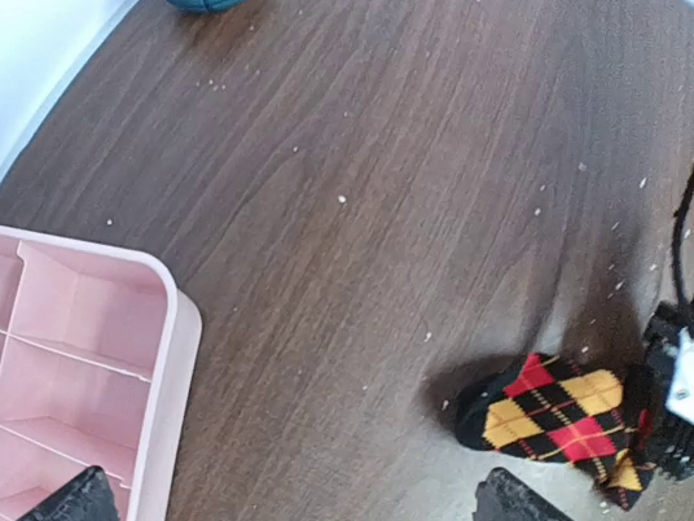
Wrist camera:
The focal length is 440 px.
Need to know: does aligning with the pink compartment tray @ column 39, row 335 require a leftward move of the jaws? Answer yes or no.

Yes.

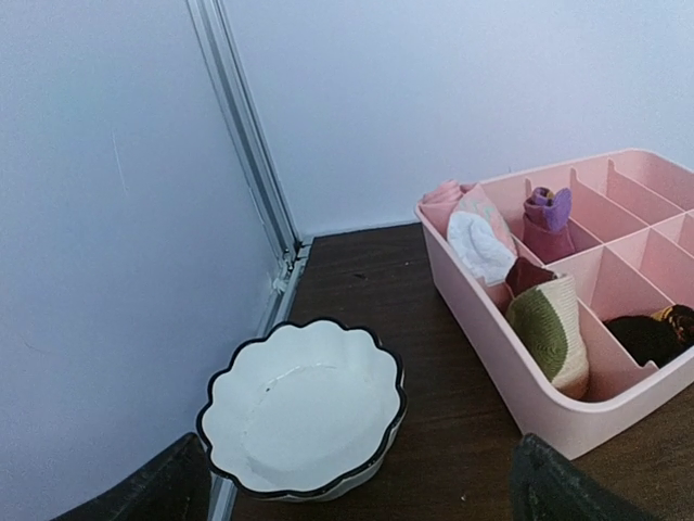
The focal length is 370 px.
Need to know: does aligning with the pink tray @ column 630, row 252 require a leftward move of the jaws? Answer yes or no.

No.

